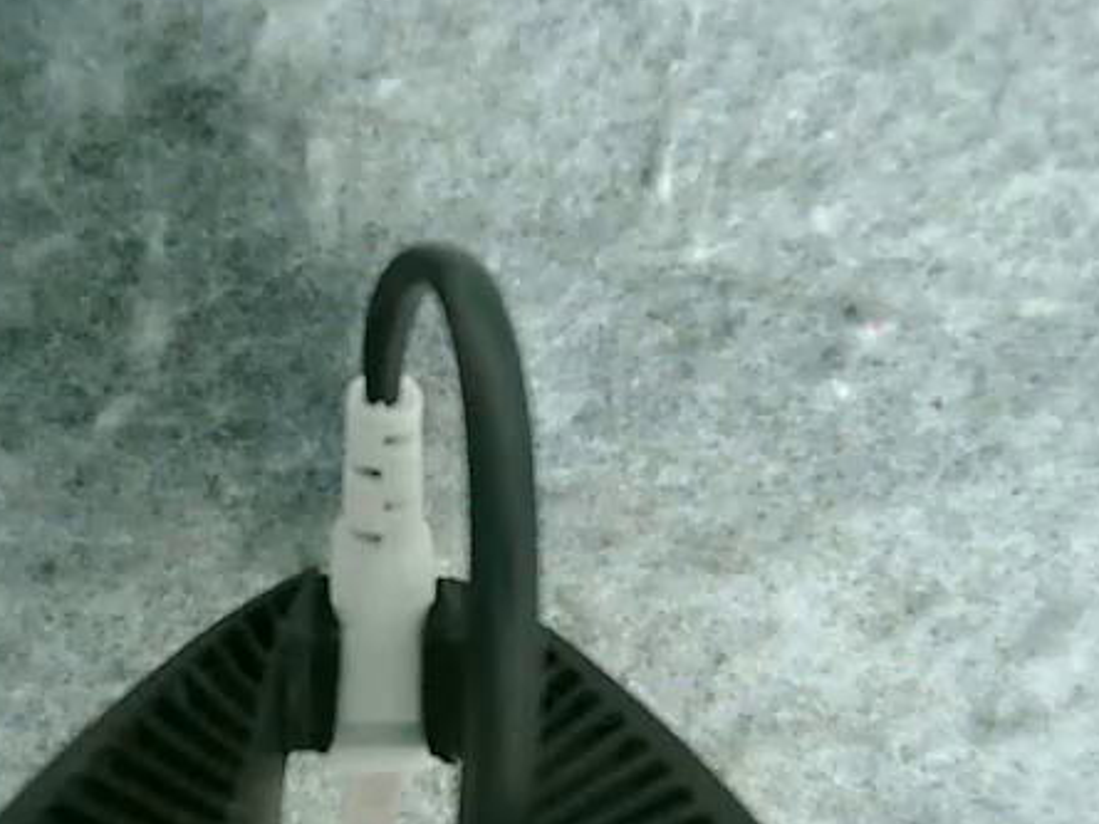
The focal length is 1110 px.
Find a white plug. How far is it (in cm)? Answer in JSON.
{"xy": [382, 545], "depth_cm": 12.1}
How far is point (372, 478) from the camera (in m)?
0.122
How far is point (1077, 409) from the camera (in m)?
0.148
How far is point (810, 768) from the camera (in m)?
0.151
